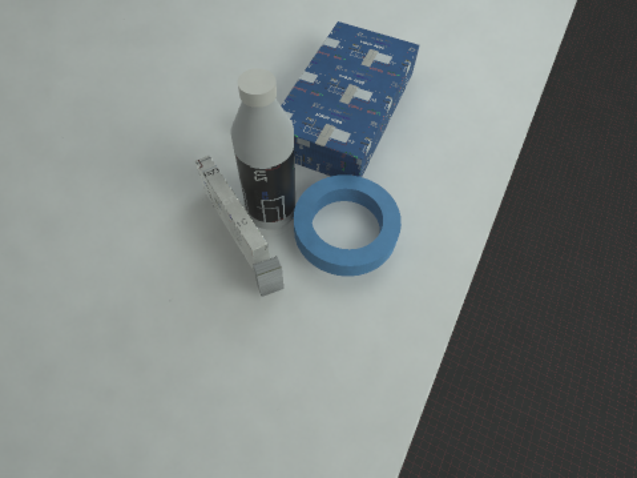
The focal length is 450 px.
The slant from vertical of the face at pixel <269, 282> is 0°.
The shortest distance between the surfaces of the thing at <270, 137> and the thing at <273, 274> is 5.9 cm.
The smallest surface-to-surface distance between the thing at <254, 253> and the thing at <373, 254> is 3.7 cm.
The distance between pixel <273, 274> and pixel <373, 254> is 10.4 cm.
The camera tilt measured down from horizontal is 60°.
